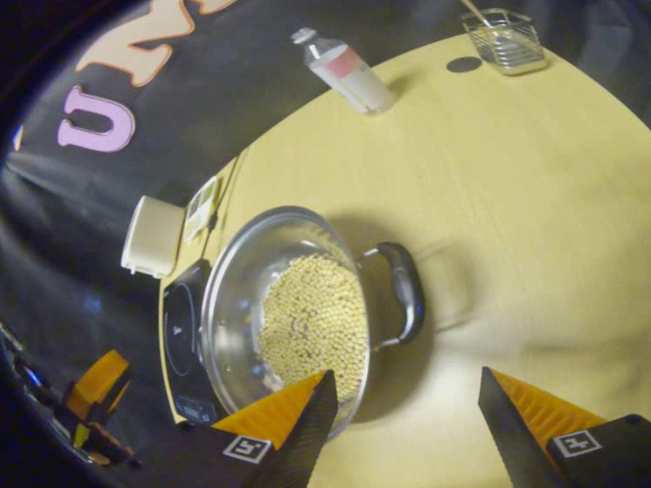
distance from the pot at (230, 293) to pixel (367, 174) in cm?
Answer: 24.4 cm.
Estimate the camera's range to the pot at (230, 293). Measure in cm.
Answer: 35.6 cm.
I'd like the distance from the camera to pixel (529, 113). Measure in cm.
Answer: 21.6 cm.
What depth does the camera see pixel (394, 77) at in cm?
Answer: 38.7 cm.
